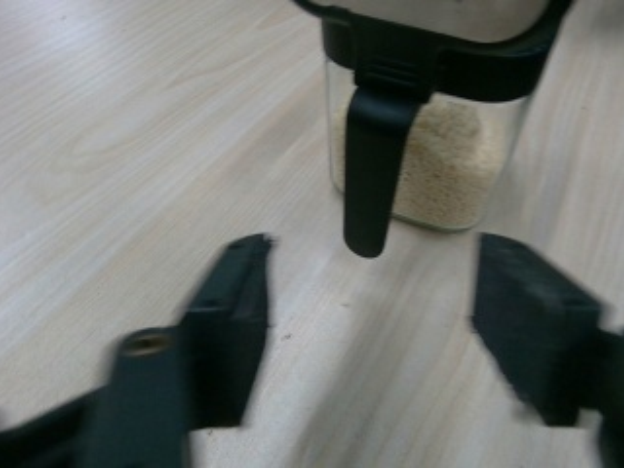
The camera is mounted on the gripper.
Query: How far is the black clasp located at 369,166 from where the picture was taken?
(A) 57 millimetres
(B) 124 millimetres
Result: (B) 124 millimetres
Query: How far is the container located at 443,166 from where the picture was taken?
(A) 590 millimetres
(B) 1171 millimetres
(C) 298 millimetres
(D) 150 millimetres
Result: (D) 150 millimetres
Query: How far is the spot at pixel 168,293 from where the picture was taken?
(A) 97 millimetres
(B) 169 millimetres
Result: (B) 169 millimetres
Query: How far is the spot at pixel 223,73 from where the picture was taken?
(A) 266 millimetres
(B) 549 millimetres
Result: (A) 266 millimetres
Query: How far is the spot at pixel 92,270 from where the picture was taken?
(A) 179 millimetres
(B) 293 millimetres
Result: (A) 179 millimetres
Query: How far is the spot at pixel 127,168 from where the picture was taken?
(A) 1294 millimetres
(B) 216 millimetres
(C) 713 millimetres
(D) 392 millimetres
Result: (B) 216 millimetres
